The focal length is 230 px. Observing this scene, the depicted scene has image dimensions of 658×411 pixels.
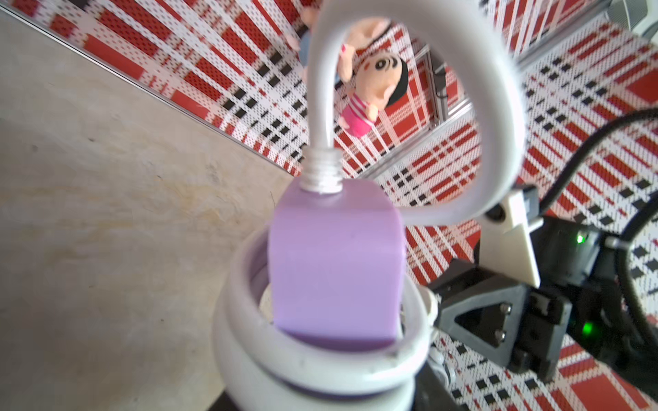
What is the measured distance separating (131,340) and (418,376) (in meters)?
0.231

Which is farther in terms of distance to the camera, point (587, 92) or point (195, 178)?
point (587, 92)

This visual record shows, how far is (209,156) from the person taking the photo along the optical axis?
1.304 feet

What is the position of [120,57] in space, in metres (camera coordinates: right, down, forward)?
(-0.330, -0.211, 0.358)

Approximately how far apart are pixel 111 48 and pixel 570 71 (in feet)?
3.510

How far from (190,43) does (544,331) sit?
1.851 feet

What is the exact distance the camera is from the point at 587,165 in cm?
59.7

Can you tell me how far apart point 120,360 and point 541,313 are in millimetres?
334

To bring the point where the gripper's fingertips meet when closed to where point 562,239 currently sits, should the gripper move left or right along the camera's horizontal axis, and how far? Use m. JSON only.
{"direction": "right", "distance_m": 0.234}

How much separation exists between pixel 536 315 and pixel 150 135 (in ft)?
1.534

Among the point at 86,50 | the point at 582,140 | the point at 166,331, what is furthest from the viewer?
the point at 582,140

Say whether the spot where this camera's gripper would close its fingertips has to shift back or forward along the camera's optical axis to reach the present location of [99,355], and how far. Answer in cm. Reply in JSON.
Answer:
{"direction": "forward", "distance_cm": 7.3}

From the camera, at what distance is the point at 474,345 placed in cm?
18.4

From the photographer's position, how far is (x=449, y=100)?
2.387 ft

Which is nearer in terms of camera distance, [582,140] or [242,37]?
[242,37]

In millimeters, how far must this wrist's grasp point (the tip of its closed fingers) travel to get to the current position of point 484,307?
165

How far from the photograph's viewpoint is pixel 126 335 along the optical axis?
185 mm

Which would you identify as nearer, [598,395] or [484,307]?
[484,307]

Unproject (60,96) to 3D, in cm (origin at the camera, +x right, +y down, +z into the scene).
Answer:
(-28.8, -10.6, 24.4)

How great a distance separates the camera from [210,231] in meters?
0.312

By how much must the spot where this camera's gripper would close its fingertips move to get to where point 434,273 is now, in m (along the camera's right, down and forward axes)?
(0.311, 0.151, 0.614)

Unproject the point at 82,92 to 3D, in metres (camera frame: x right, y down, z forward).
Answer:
(-0.290, -0.119, 0.267)

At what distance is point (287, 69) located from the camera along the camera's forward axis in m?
0.475

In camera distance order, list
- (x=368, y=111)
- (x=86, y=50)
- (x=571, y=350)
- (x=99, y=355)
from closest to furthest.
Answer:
1. (x=99, y=355)
2. (x=86, y=50)
3. (x=368, y=111)
4. (x=571, y=350)

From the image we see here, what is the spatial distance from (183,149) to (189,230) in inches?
5.47

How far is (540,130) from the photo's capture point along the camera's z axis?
26.06 inches

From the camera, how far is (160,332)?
0.673 ft
